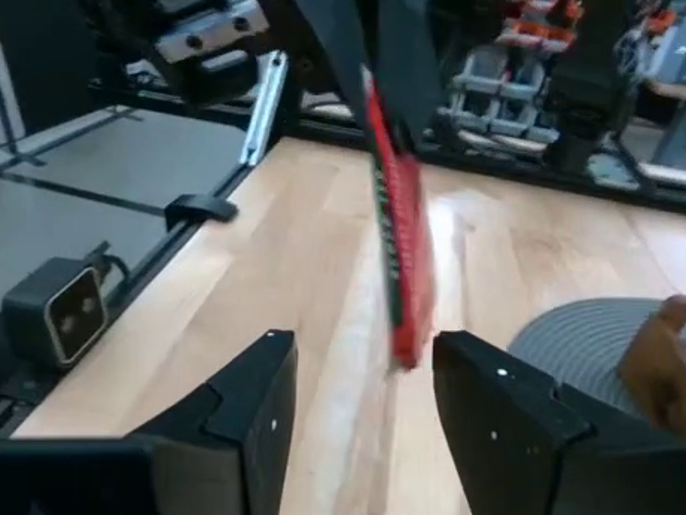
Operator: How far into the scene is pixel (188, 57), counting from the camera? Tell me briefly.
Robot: From the lens, pixel (188, 57) is about 19.1 centimetres away.
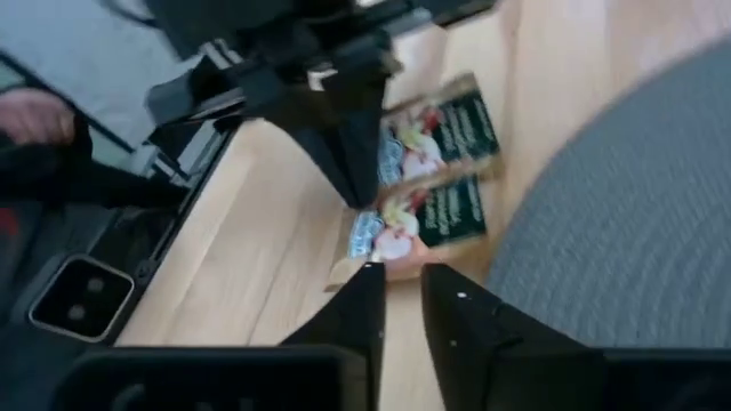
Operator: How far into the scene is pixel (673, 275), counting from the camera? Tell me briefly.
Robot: From the lens, pixel (673, 275) is about 12.1 centimetres away.
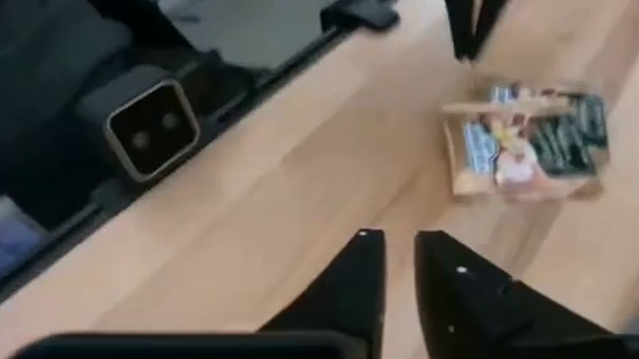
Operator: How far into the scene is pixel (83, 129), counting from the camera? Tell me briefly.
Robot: From the lens, pixel (83, 129) is about 23.0 centimetres away.
